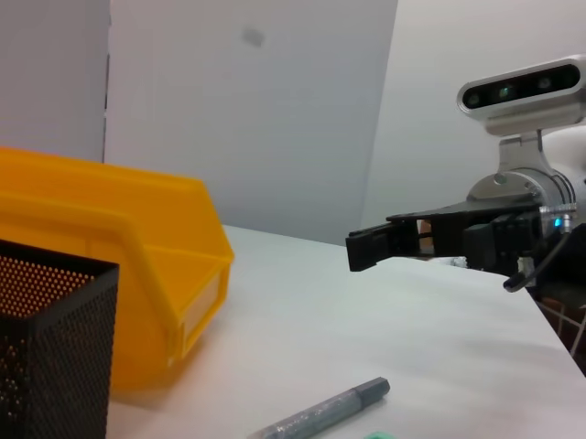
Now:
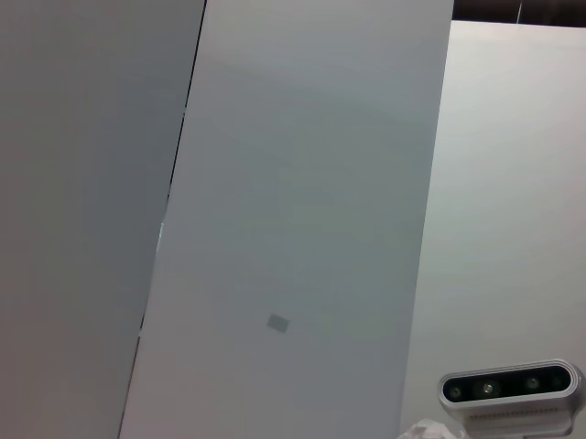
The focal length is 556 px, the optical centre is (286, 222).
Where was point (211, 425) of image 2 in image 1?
[192, 141]
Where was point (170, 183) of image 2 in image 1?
out of view
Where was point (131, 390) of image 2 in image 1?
[108, 109]
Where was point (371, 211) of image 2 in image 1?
out of view
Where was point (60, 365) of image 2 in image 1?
[25, 67]
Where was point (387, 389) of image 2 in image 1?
[364, 100]
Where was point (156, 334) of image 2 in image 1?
[125, 51]
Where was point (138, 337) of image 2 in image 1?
[107, 55]
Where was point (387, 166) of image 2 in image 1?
out of view
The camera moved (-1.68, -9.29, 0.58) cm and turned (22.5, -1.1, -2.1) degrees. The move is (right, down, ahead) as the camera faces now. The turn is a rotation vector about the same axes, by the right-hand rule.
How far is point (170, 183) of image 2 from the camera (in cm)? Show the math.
Same point in image 1: out of view, so can't triangulate
Depth by eye ≈ 87.2 cm
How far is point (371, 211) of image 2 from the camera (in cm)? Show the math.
Same point in image 1: out of view, so can't triangulate
Depth by eye ≈ 86.7 cm
